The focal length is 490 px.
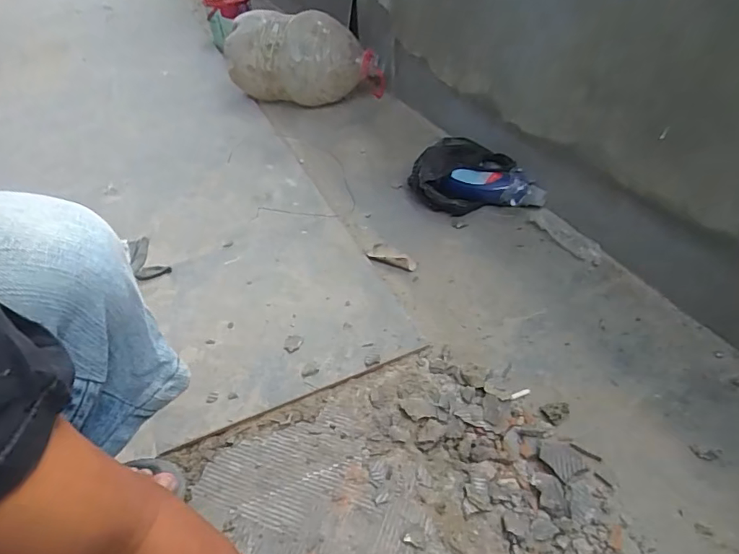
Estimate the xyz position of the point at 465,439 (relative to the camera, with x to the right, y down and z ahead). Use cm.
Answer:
(12.2, 20.6, 62.0)

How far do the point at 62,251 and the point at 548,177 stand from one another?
0.881 meters

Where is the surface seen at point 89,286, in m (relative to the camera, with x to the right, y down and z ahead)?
(-0.154, 0.005, 0.271)

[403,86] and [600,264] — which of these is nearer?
[600,264]

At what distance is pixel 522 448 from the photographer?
619mm

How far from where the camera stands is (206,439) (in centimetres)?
64.6

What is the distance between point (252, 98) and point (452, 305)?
102.6 centimetres

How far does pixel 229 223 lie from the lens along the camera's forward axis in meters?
1.010

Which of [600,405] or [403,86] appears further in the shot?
[403,86]

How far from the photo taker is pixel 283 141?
127.1 centimetres

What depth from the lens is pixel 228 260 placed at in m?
0.911

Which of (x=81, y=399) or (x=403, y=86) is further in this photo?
(x=403, y=86)

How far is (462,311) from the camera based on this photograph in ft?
2.646

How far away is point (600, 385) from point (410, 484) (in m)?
0.309

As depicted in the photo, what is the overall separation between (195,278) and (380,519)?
0.537m

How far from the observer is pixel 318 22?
1341 millimetres

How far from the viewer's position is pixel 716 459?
0.589 meters

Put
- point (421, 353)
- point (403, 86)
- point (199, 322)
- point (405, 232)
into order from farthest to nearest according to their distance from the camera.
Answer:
point (403, 86), point (405, 232), point (199, 322), point (421, 353)

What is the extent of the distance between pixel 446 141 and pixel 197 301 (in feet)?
2.044

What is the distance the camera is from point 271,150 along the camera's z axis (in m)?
1.236

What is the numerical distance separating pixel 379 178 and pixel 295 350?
55.2 centimetres

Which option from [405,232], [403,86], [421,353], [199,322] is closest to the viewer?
[421,353]

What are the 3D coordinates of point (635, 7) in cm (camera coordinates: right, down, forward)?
(38.0, -38.5, 70.1)
